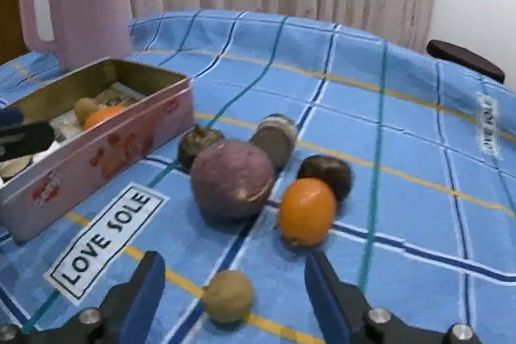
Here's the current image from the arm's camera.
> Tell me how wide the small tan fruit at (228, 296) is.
~0.025 metres.
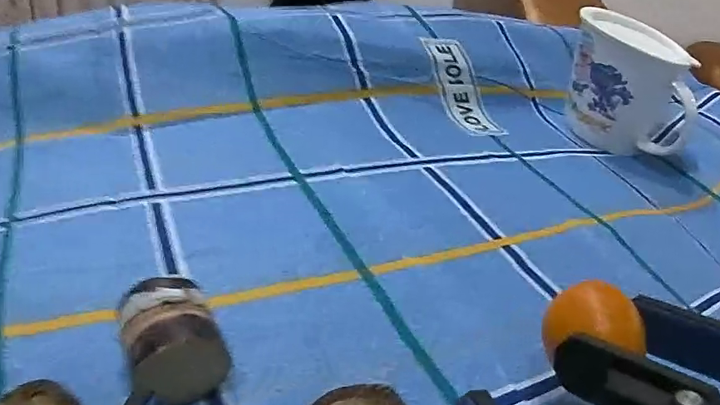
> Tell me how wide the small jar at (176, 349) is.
~0.032 metres.
